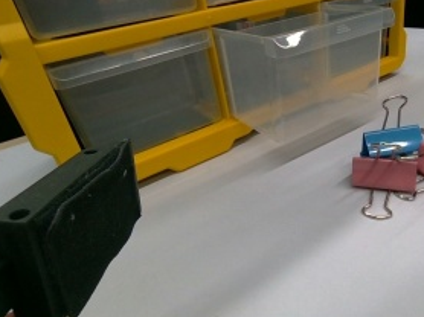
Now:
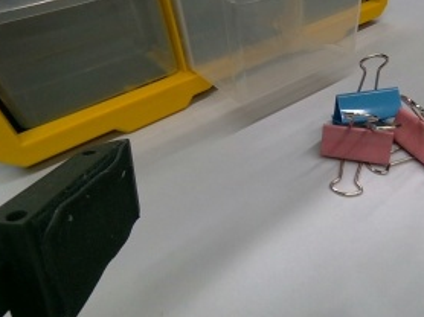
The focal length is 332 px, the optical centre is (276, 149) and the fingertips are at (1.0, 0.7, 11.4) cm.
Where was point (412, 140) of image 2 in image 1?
out of view
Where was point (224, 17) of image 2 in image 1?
[266, 70]
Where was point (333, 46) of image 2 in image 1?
[358, 95]
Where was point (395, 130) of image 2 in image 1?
[419, 160]
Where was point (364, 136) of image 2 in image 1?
[390, 166]
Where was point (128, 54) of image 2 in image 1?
[178, 107]
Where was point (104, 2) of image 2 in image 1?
[163, 65]
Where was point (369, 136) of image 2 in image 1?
[395, 166]
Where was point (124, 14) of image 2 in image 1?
[175, 75]
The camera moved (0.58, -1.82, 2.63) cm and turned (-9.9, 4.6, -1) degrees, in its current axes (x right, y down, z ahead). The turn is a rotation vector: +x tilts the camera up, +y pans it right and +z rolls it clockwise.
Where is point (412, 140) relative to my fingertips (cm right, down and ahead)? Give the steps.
In image 1: out of view, so can't triangulate
Depth by eye ≈ 20.3 cm
Right of the camera = (x - centre x) × depth / focal length = (412 - 276) × 20.3 / 332 = 8.3 cm
Down from the camera = (y - centre y) × depth / focal length = (140 - 149) × 20.3 / 332 = -0.6 cm
Offset = (right, down, depth) - fingertips = (8.3, -0.6, 20.3) - (1.0, 0.7, 11.4) = (7.3, -1.3, 8.9) cm
Between the fingers? no
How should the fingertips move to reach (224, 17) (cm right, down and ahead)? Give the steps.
In image 1: (266, 70)
Lens distortion: small
With the camera's turn undone = (266, 70) rotated by (9.9, -4.6, 1) degrees = (240, 5)
Disparity in x = 240 - 224 = 16 px
Pixels from centre = 240 - 276 = -36 px
Depth = (focal length × move right - pixels from centre × move ahead) / disparity = (332 × 0.58 - (-36) × 2.63) / 16 = (192.56 - (-94.68)) / 16 = 287.24 / 16 = 18.0 cm
Right of the camera = (x - centre x) × depth / focal length = (224 - 276) × 18.0 / 332 = -2.8 cm
Down from the camera = (y - centre y) × depth / focal length = (17 - 149) × 18.0 / 332 = -7.2 cm
Offset = (right, down, depth) - fingertips = (-2.8, -7.2, 18.0) - (1.0, 0.7, 11.4) = (-3.8, -7.9, 6.6) cm
Between the fingers? no
